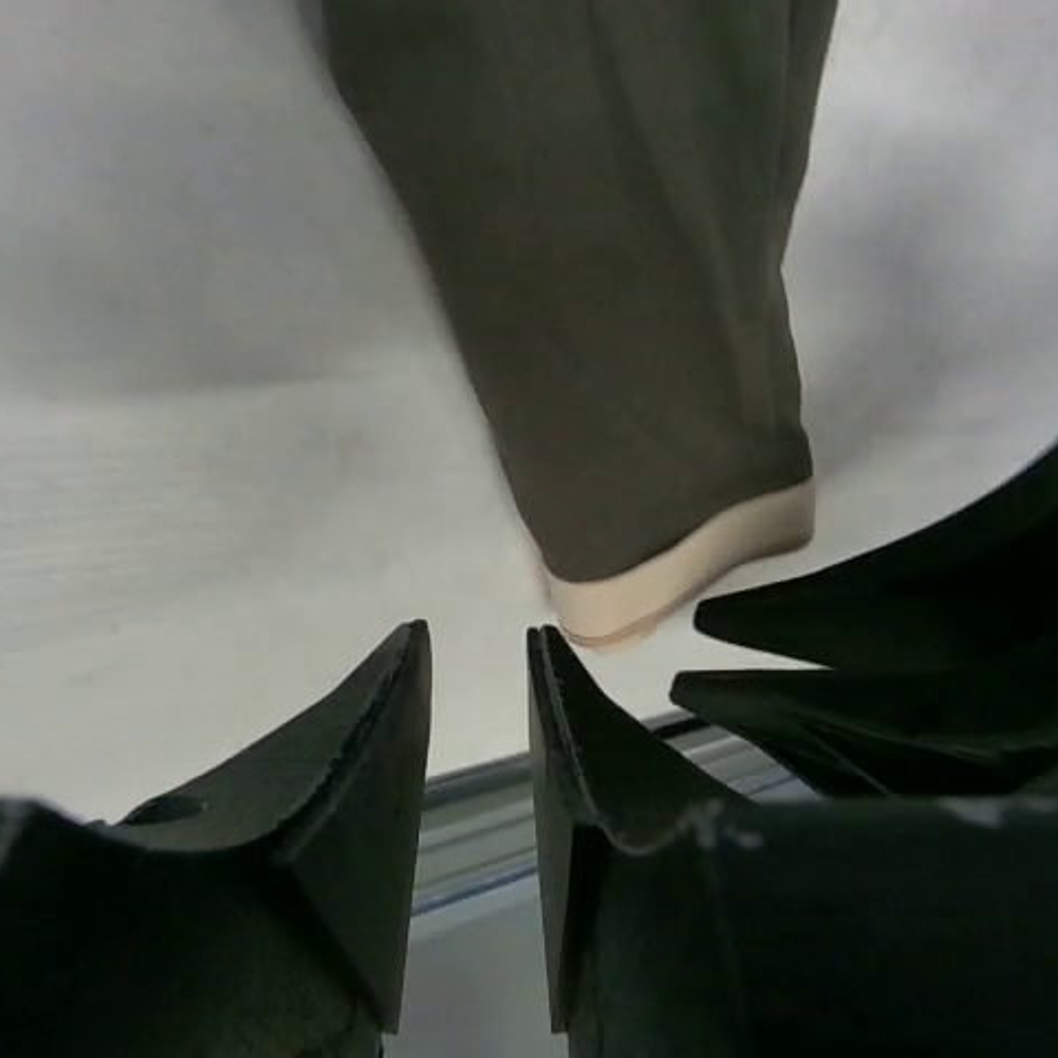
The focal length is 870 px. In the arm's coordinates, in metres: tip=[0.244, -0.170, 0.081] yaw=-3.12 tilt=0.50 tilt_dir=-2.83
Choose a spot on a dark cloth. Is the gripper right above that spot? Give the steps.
Dark cloth: pixel (591, 159)
Going straight down, the gripper lands at: (349, 426)
Error right in the picture ≈ 0.051 m
Error up in the picture ≈ 0.054 m
Picture right, in the arm's axes = (cos(yaw), sin(yaw)) = (cos(-3.12), sin(-3.12)) = (-1.000, -0.022)
Picture up, in the arm's axes = (-sin(yaw), cos(yaw)) = (0.022, -1.000)
Move = error right × picture right + error up × picture up = 0.051 × (-1.000, -0.022) + 0.054 × (0.022, -1.000) = (-0.050, -0.055) m
New position = tip + move = (0.244, -0.170) + (-0.050, -0.055) = (0.194, -0.225) m
Length of the move = √((-0.050)² + (-0.055)²) = 0.074 m
Lined up (within 0.02 m)? 0.074 ≥ 0.02, so no
